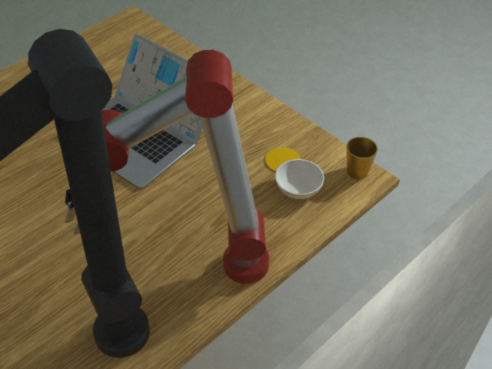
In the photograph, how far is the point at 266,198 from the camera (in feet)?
5.880

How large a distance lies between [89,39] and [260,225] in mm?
1089

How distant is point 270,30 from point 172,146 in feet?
6.322

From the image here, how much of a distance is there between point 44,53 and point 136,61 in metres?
1.052

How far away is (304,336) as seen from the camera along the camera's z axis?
7.865 ft

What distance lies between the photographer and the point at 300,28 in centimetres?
367.0

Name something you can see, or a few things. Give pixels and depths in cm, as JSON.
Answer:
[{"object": "cup", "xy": [363, 151], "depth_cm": 184.5}, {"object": "bowl", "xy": [299, 178], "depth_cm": 183.5}]

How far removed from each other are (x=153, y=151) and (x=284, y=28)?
6.535 feet

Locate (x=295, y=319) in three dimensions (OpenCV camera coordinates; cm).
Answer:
(17.9, 48.7, 244.3)

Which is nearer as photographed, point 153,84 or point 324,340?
point 324,340

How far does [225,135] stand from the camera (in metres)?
1.282

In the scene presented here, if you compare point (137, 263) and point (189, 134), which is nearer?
point (137, 263)

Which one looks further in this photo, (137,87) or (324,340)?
(137,87)

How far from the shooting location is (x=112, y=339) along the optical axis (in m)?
1.467

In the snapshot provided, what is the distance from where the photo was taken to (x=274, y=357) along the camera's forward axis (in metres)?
2.341

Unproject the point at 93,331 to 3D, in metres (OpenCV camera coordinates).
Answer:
(-0.334, 0.323, 1.482)

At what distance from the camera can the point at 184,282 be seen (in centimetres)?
161.0

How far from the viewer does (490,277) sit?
150.1cm
